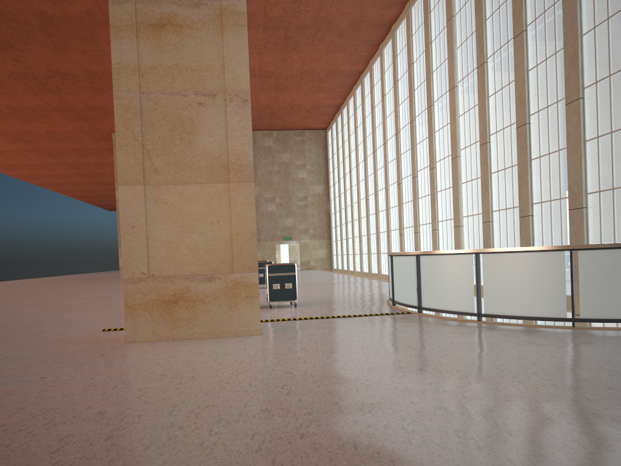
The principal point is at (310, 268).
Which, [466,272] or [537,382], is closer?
[537,382]

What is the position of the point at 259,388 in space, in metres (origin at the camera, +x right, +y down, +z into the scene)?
(-0.69, 1.64, 7.33)

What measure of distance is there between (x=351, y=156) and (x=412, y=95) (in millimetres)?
19558

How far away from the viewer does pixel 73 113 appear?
55027 mm

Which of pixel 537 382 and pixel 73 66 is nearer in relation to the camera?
pixel 537 382

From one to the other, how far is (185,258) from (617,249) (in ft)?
30.2

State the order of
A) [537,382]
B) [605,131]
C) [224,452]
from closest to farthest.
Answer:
[224,452]
[537,382]
[605,131]

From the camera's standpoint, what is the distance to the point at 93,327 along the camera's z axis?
1533 cm

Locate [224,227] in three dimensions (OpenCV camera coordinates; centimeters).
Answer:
(-196, -94, 1229)

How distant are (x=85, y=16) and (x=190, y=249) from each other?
94.2 feet

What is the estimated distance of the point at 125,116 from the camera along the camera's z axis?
11.9m

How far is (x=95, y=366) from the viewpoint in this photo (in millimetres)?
9401

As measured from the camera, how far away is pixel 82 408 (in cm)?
670

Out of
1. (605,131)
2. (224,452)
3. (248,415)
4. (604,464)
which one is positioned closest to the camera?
(604,464)

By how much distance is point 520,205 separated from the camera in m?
21.2

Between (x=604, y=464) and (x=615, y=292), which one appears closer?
(x=604, y=464)

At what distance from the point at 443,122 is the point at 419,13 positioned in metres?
7.94

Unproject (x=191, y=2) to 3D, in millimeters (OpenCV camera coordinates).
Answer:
(-2687, -5984, 12103)

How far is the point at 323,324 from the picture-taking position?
45.0ft

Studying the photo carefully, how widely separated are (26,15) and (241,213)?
29.9 metres

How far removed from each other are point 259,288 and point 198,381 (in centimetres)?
2326

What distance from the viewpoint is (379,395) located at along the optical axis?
6.69m

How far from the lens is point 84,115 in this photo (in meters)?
55.9
